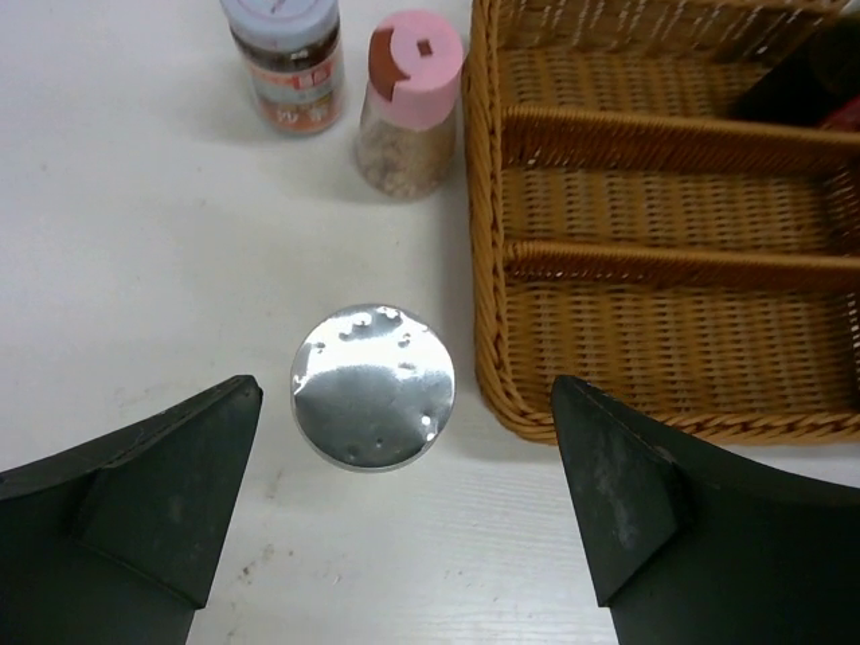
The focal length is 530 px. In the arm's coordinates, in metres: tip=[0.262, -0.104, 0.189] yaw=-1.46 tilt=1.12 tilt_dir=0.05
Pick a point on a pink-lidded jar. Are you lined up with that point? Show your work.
Pink-lidded jar: pixel (407, 131)
Spot straight below the gripper: (394, 400)
Gap right in the picture: about 0.010 m
Gap up in the picture: about 0.152 m
Picture right, in the arm's axes = (cos(yaw), sin(yaw)) = (cos(-1.46), sin(-1.46)) = (0.111, -0.994)
Picture up, in the arm's axes = (-sin(yaw), cos(yaw)) = (0.994, 0.111)
Move = gap right * picture right + gap up * picture up = 0.010 * (0.111, -0.994) + 0.152 * (0.994, 0.111) = (0.152, 0.007) m
Target = tip + move = (0.262, -0.104) + (0.152, 0.007) = (0.414, -0.097) m
Length of the move = sqrt(0.152^2 + 0.007^2) = 0.152 m
Lined up (within 0.02 m)? 0.152 >= 0.02, so no
